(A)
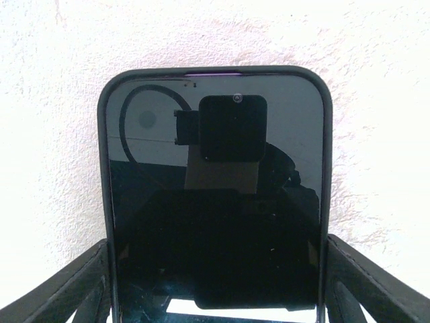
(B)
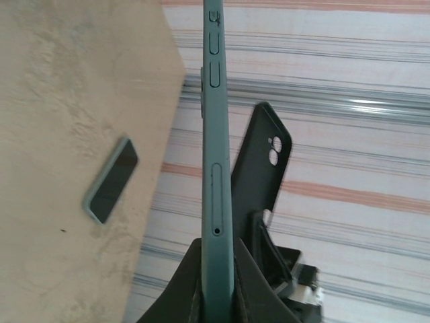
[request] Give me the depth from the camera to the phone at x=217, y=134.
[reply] about 82 mm
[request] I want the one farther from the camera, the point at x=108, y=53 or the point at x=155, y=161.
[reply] the point at x=155, y=161
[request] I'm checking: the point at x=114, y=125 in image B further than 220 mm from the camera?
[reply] yes
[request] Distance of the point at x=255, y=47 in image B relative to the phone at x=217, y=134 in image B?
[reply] about 598 mm
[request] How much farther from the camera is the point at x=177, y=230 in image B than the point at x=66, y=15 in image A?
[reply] 600 mm
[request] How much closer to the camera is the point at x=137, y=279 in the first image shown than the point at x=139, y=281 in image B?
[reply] 574 mm
